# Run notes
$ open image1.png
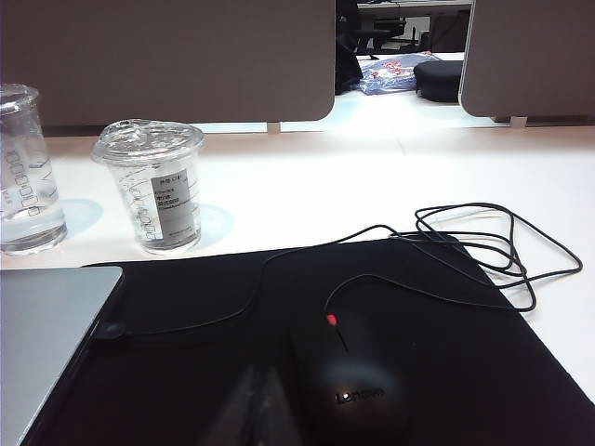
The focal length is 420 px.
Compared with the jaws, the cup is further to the left in the image.
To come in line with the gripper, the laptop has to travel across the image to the right.
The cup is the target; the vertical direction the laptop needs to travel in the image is up.
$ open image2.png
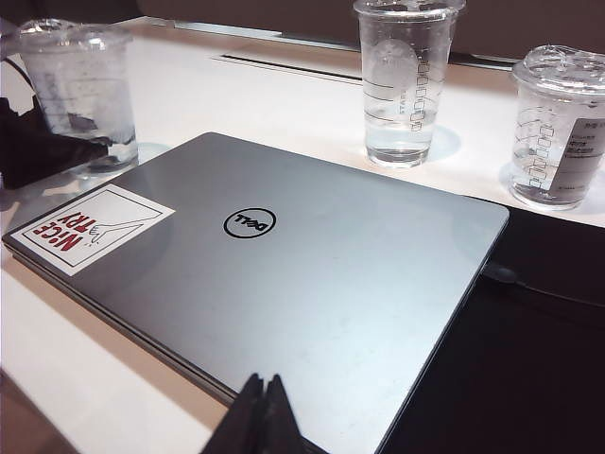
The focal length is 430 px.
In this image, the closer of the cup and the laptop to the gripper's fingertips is the laptop.
